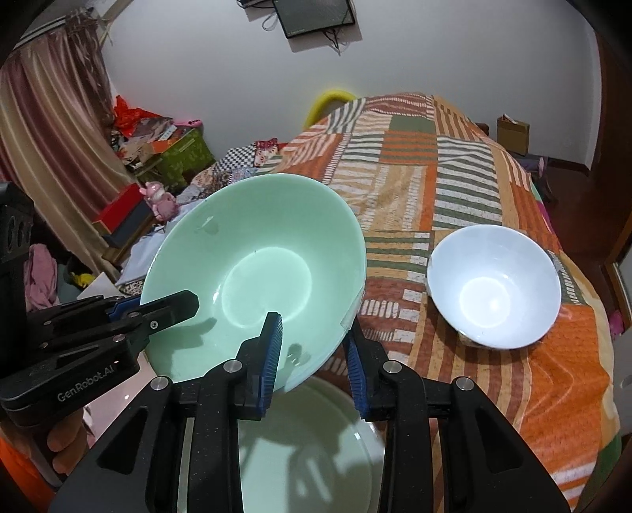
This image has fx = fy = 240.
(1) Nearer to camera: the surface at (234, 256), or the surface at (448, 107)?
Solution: The surface at (234, 256)
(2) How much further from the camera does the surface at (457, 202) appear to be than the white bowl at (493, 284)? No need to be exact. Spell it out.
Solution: Twelve centimetres
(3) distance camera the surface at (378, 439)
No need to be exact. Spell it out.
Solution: Thirteen centimetres
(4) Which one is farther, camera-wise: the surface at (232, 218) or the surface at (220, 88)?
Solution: The surface at (220, 88)
